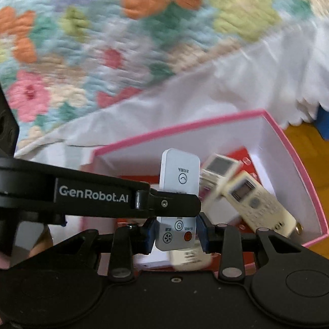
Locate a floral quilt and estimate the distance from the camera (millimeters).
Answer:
[65, 50], 255 millimeters

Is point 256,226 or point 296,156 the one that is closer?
point 296,156

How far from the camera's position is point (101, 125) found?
401 mm

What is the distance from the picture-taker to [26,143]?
1.434 ft

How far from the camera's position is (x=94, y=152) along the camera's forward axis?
0.290m

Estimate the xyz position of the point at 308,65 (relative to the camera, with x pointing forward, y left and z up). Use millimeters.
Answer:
(244, -271, 199)

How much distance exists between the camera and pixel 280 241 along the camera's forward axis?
0.071 metres

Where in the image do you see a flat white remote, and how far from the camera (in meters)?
[180, 171], 0.141 meters

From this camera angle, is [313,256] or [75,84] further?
[75,84]

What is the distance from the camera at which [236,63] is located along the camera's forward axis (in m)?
0.268

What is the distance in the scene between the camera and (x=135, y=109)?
361 mm

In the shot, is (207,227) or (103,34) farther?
(103,34)

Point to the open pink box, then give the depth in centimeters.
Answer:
[178, 129], 27.6 centimeters

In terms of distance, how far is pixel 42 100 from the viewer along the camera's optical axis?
38.8 centimetres

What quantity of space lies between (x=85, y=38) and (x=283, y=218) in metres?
0.392

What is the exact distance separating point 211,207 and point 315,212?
0.466 ft

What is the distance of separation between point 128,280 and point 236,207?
0.229m

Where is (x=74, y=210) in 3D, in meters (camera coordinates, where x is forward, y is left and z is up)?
(0.067, 0.036, -0.018)

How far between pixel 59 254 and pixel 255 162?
1.047 ft

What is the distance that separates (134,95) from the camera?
0.339 m
